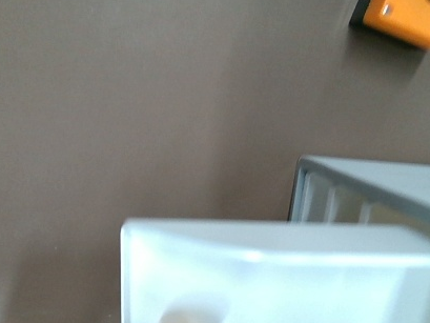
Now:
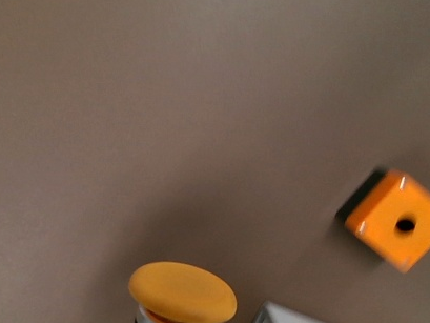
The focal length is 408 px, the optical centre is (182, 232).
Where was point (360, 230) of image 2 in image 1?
[383, 15]
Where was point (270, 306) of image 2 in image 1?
[311, 157]
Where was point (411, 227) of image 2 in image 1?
out of view
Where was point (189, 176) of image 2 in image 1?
[172, 36]
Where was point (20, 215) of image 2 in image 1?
[7, 147]
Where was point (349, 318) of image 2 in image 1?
[401, 144]
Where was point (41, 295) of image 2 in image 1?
[60, 231]
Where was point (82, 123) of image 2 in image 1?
[36, 16]
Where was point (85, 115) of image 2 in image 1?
[36, 5]
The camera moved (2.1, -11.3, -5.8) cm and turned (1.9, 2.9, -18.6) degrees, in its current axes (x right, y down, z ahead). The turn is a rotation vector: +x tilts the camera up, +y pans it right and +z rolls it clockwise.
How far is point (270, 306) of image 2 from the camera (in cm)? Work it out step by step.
Match in image 1: (311, 157)
Lens distortion: small
Corrected for the turn = (311, 157) rotated by (-1.9, -2.9, 18.6) degrees = (303, 213)
Shift in y = 213 - 306 = -93 px
Pixels from centre = 213 - 232 = -19 px
Depth = (focal length * move down - pixels from centre * move ahead) / shift = (408 * (-11.3) - (-19) * (-5.8)) / (-93) = (-4610.4 - 110.2) / (-93) = -4720.6 / (-93) = 50.8 cm
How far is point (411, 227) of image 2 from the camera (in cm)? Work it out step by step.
Match in image 1: out of view, so can't triangulate
Depth by eye ~ 42.1 cm
